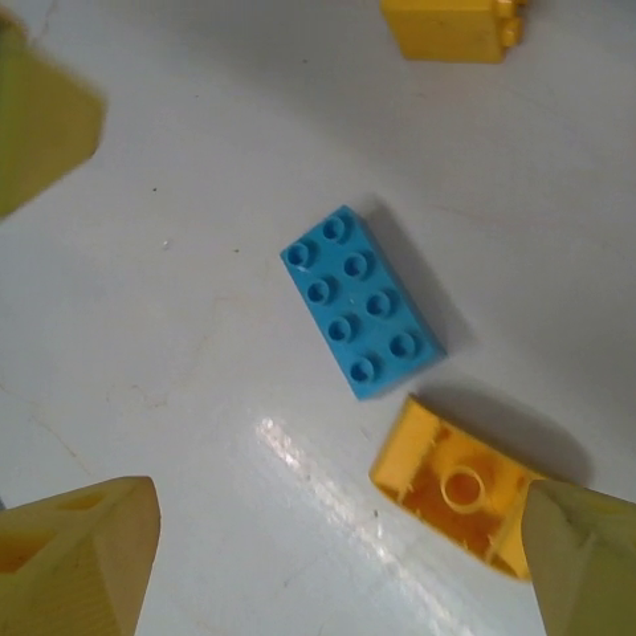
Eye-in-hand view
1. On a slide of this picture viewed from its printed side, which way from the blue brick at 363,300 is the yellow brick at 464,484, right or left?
Right
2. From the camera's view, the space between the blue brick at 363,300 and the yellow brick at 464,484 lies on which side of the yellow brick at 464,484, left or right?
Left
